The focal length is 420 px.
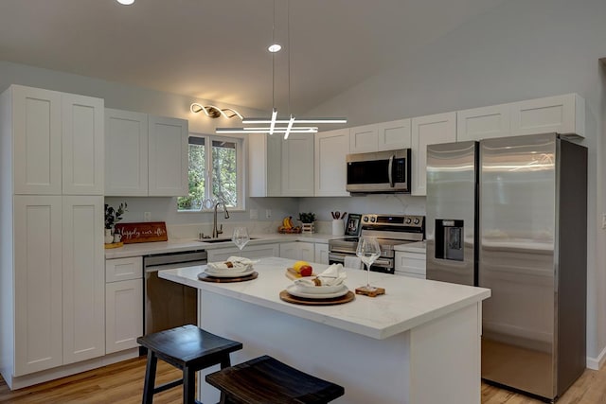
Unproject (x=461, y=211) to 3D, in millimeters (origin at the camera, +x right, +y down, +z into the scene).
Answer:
(1210, 72, 3168)

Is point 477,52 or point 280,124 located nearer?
point 280,124

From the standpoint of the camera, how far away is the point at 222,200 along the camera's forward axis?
16.1 feet

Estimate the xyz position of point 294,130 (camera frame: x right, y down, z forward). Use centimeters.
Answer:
(-6, -45, 259)

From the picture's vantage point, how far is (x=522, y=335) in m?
2.90

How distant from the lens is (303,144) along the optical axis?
197 inches

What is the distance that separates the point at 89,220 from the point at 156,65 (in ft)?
4.98

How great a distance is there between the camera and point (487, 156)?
305 cm

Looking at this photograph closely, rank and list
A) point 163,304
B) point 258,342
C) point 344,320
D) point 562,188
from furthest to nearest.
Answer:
point 163,304, point 562,188, point 258,342, point 344,320

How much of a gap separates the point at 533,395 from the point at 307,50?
133 inches

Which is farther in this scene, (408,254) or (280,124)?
(408,254)

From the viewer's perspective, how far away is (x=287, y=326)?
213 cm

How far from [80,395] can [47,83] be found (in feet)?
8.27

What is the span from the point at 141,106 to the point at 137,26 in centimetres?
107

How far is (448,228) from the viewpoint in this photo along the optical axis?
10.7 ft

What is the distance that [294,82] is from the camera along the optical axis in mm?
4594

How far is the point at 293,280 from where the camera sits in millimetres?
2189

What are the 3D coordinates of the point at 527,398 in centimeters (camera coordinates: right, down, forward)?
(154, 135, 284)

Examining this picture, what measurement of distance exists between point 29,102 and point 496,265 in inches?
139

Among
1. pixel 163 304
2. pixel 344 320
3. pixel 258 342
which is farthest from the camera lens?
pixel 163 304

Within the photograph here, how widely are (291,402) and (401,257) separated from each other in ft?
8.14

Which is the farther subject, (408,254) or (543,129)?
(408,254)

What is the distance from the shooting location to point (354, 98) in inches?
195
